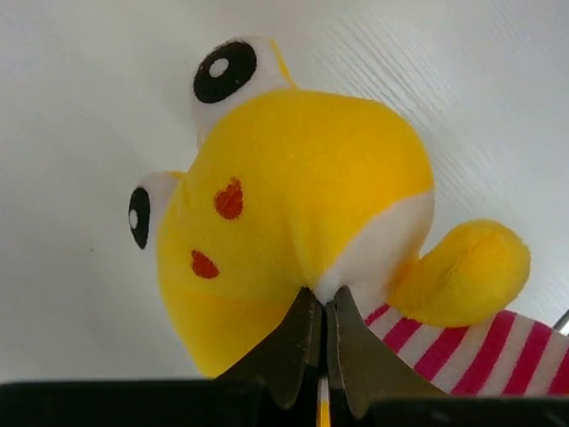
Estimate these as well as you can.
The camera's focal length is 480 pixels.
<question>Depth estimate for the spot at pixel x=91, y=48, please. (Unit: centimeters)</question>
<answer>30.5 centimeters</answer>
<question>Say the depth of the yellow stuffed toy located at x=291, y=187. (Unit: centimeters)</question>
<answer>13.6 centimeters</answer>
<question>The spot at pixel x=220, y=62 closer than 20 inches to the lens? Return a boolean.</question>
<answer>true</answer>
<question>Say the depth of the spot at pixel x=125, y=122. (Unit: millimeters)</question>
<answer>312 millimeters</answer>
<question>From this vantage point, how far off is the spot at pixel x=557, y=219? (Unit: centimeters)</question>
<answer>37.0 centimeters</answer>
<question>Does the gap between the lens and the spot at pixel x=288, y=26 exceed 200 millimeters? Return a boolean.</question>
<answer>true</answer>
